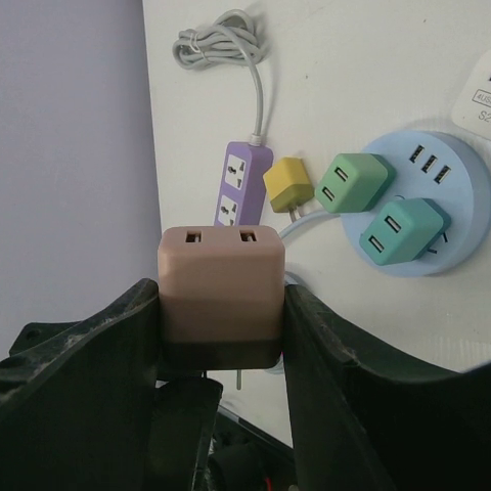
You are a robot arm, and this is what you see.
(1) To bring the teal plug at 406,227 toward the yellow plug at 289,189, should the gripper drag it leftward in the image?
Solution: Yes
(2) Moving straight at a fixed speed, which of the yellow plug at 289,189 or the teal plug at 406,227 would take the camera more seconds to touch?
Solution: The yellow plug
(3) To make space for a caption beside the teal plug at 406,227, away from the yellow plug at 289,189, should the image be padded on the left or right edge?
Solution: Right
